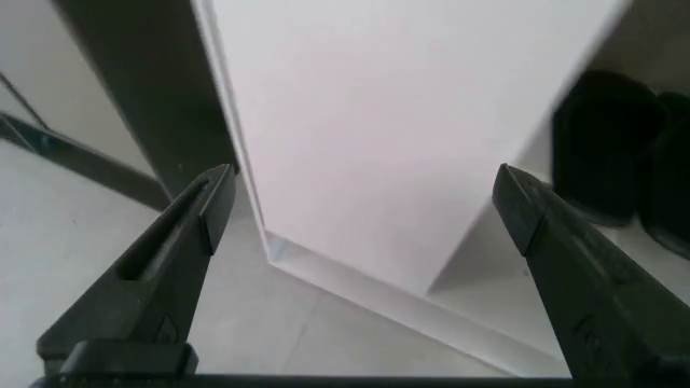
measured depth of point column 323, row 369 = 48.0 cm
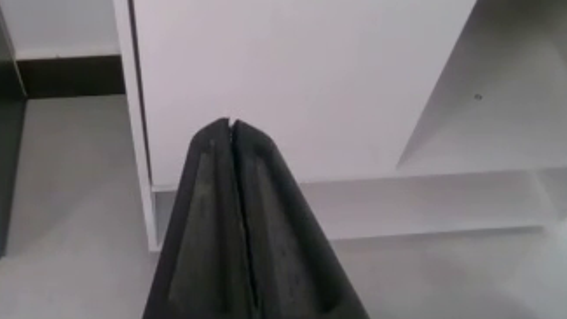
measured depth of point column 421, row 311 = 53.2 cm
